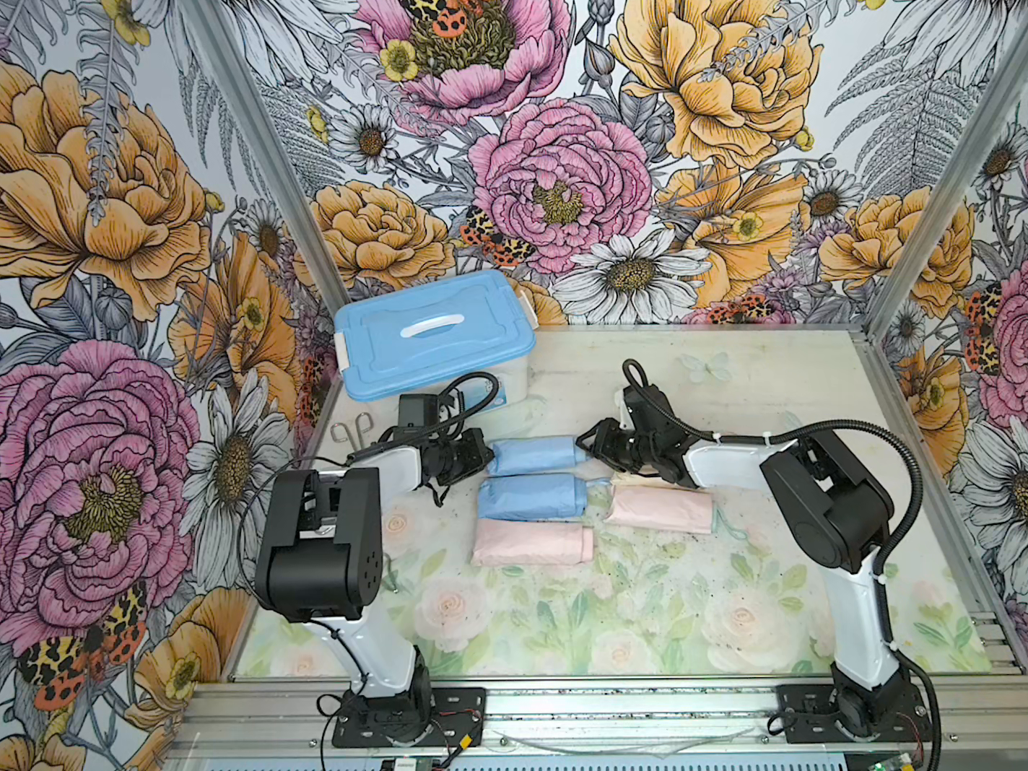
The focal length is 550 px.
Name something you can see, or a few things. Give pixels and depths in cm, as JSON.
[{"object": "metal wire tongs", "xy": [362, 413], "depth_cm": 107.9}]
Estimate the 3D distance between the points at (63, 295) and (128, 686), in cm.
47.0
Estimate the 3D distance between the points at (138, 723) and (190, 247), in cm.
62.0
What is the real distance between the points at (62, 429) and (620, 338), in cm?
92.4
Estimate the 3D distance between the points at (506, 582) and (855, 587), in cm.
52.3
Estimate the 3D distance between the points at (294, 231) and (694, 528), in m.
0.91
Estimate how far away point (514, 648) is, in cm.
81.7
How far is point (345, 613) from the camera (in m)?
0.50
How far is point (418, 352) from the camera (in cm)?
95.5
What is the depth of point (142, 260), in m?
0.69
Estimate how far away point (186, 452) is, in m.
0.77
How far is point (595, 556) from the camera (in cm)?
89.6
